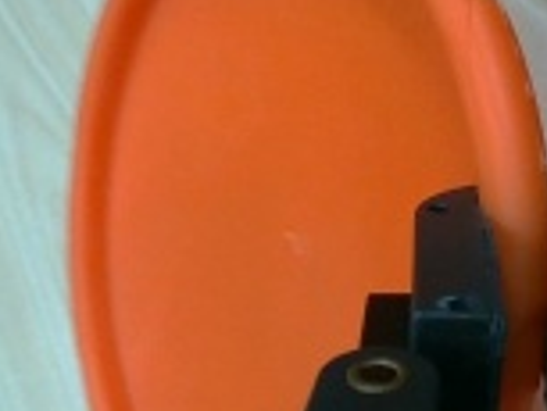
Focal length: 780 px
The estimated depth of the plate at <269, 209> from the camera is 155 millimetres.
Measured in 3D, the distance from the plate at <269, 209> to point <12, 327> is 112 millimetres.
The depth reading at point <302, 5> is 129 millimetres.
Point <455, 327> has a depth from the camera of 71 millimetres.
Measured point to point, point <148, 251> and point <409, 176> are 96 millimetres apart.
